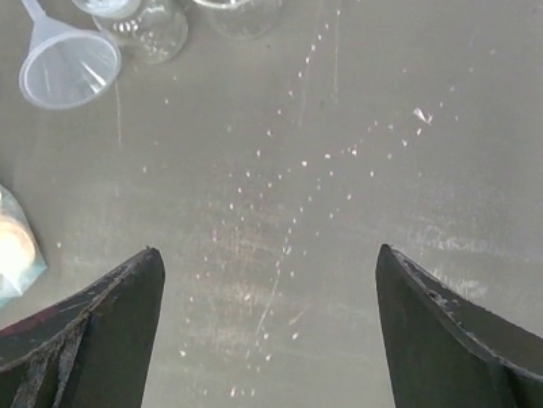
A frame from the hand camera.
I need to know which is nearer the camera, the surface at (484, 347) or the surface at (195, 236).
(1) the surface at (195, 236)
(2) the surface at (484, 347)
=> 2
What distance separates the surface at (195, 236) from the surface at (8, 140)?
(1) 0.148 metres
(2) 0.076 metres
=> 1
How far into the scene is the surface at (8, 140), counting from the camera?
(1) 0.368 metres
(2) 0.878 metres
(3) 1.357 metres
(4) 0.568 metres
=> 1
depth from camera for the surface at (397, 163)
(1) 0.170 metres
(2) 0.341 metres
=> 2
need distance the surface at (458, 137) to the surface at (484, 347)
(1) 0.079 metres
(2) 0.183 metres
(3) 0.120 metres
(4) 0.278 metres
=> 4
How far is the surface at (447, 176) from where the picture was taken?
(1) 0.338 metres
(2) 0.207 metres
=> 1
